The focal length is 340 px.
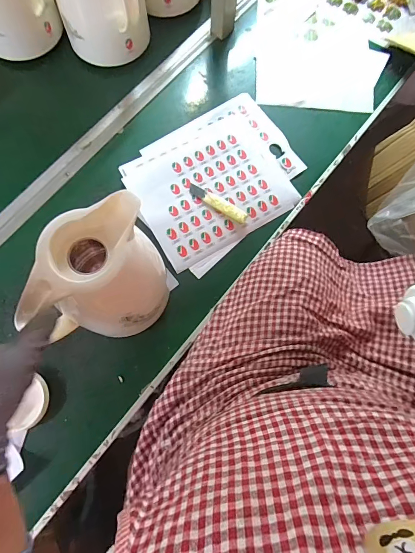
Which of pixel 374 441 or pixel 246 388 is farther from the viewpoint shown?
pixel 246 388

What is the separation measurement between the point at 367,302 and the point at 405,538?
0.40m

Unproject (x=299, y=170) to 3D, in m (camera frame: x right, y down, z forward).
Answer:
(0.158, -0.183, 0.583)

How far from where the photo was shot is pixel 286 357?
434 millimetres

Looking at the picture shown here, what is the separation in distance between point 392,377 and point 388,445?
9.97 inches

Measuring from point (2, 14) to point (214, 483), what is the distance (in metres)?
0.75

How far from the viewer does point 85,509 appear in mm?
863

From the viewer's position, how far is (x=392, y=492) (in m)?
0.21

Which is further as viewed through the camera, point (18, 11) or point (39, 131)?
point (39, 131)

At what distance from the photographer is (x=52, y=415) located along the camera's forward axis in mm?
482

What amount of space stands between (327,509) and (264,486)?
0.133 feet

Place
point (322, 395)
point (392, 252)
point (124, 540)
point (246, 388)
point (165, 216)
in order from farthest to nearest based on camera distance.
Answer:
point (392, 252) > point (165, 216) > point (246, 388) > point (322, 395) > point (124, 540)

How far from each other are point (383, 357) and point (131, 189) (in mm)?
462

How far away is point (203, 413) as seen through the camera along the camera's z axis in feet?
1.33

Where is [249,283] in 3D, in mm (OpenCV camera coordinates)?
(63, 10, 499)

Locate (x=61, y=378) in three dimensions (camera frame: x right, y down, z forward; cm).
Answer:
(-21.2, 14.8, 49.1)

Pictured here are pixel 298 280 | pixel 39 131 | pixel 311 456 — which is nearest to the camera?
pixel 311 456

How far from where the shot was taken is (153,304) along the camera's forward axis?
0.45 m

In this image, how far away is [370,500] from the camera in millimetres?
208

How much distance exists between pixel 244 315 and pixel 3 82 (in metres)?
0.65

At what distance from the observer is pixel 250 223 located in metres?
0.56

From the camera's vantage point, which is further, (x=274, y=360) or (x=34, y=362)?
(x=274, y=360)

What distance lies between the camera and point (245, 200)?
56.3 centimetres
